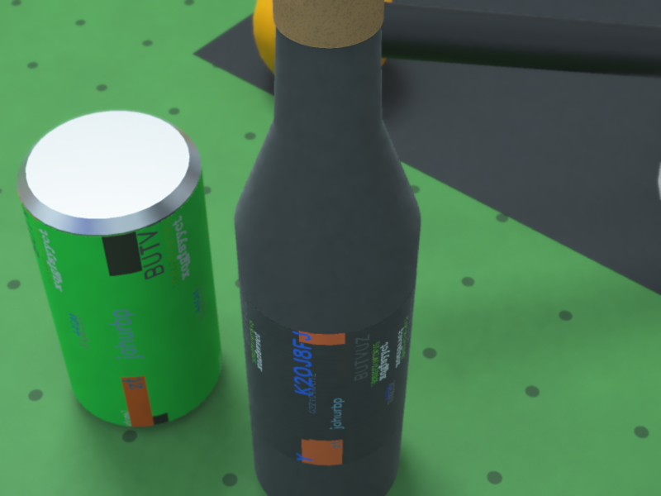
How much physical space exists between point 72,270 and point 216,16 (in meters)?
0.319

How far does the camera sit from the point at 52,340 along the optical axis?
1.611 feet

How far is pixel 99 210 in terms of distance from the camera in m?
0.374

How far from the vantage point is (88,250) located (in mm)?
377

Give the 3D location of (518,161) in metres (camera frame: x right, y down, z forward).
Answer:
(0.099, -0.046, 0.576)

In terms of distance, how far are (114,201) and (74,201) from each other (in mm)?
14

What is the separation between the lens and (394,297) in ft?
1.137

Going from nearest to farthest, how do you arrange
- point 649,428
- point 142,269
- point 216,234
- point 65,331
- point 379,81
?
point 379,81, point 142,269, point 65,331, point 649,428, point 216,234

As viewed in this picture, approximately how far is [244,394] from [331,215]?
6.79 inches

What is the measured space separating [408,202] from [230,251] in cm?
20.6

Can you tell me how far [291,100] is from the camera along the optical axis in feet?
0.991

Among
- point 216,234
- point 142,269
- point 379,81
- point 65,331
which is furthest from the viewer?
point 216,234

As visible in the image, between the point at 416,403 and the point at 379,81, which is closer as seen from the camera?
the point at 379,81

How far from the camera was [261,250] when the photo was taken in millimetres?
333

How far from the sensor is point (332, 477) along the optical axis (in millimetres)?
406

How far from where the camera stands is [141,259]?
1.261ft

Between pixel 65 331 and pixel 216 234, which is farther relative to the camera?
pixel 216 234

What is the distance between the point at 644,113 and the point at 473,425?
237 millimetres

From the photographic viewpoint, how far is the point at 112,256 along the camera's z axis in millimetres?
380

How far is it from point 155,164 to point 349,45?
127 millimetres

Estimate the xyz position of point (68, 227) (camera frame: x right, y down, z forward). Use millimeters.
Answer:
(-90, -7, 373)

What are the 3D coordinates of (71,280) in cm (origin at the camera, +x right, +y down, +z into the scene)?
(-9.3, 1.2, 39.2)
